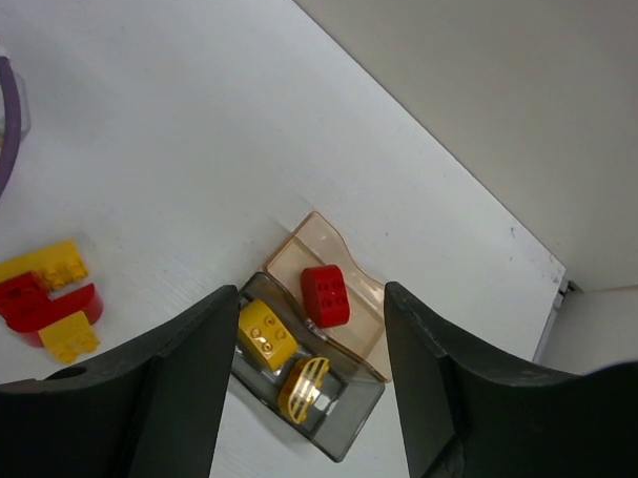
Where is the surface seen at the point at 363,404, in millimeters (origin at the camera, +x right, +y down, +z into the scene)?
(41, 153, 381)

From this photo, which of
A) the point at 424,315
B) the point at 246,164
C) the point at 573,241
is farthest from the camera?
the point at 573,241

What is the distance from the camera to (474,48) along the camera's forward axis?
44.9cm

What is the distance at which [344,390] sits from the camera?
16.81 inches

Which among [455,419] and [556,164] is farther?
[556,164]

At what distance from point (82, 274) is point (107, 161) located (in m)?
0.12

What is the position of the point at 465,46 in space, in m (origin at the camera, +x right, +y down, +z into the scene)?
(0.161, -0.213, 0.453)

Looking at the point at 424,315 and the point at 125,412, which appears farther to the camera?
the point at 424,315

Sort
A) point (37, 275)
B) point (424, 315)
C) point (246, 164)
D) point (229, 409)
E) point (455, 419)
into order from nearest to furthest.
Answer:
point (455, 419) → point (424, 315) → point (37, 275) → point (229, 409) → point (246, 164)

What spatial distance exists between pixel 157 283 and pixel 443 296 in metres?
0.33

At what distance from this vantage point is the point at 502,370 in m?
0.07

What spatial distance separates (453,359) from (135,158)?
1.310 ft

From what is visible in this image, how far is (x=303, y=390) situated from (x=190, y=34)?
0.40 m

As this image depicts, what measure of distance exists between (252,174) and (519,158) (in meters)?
0.33

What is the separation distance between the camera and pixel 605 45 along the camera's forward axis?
0.38 m

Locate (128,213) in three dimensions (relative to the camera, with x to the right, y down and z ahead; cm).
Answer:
(-17.9, -2.4, 39.2)

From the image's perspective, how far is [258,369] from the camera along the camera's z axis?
1.302 ft

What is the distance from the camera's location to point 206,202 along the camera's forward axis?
424mm

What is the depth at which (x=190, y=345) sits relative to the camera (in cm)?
10.0

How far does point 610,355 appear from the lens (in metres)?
0.52

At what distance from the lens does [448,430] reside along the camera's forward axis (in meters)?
0.07

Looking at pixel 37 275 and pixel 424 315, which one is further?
pixel 37 275

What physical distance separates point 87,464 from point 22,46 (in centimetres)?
46.4
